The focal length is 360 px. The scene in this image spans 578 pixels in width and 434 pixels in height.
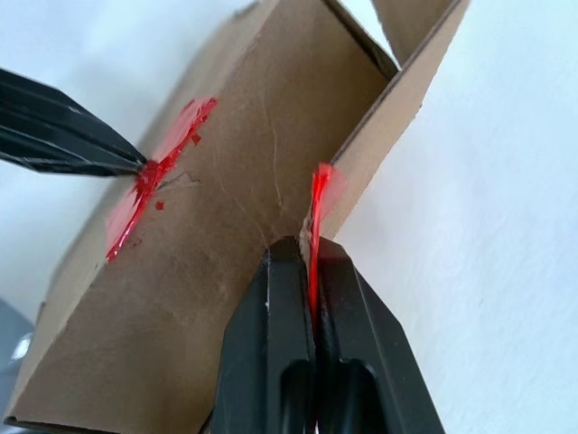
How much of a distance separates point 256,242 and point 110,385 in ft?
0.180

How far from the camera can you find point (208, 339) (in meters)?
0.100

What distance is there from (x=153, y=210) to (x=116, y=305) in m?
0.027

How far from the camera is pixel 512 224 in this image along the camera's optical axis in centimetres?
16.1

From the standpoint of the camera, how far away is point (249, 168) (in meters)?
0.100

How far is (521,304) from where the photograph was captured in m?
0.154

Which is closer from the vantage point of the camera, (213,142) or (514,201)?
(213,142)

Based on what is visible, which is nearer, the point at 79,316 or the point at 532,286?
the point at 79,316

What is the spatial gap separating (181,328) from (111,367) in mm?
21

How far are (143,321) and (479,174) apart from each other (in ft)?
0.519

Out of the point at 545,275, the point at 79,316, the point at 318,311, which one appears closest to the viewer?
the point at 318,311

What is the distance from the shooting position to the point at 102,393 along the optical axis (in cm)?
9.4

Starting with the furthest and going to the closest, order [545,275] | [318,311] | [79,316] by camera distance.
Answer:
[545,275]
[79,316]
[318,311]

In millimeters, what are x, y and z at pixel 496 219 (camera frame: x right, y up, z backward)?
(99, -1, -163)

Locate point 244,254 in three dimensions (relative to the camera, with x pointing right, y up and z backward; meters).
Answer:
(-0.011, -0.010, -0.098)

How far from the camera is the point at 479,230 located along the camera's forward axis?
164mm

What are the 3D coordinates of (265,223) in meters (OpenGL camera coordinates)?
(-0.005, -0.002, -0.097)

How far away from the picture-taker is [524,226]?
15.9 cm

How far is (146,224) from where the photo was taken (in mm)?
98

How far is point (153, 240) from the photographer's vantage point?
0.097m

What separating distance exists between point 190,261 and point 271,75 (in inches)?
2.20

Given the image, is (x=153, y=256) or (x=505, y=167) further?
(x=505, y=167)

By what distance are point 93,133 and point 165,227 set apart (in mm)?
49
